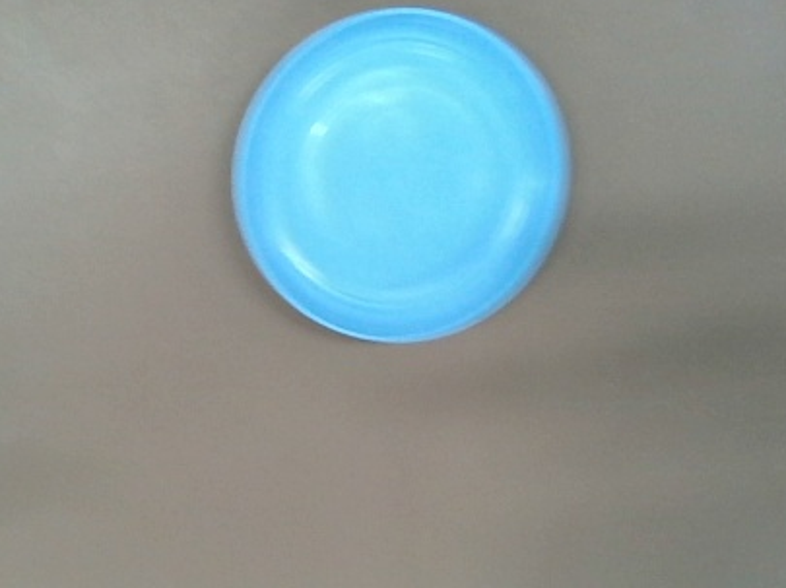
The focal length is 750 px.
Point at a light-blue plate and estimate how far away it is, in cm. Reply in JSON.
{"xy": [402, 162], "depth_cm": 47.3}
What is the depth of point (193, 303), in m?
0.52
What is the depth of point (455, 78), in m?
0.46
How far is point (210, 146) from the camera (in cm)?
48.5
